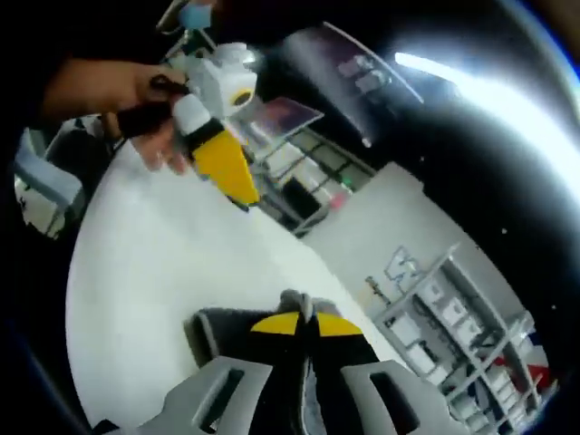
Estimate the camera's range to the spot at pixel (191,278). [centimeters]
~17 centimeters.
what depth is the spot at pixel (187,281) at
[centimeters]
~16 centimeters.
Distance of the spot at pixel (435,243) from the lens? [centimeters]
~238 centimeters.
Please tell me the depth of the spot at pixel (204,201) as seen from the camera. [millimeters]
~330 millimeters.
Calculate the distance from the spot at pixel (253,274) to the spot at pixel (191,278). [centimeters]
~14 centimeters.
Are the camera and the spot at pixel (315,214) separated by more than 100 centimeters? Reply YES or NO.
YES.
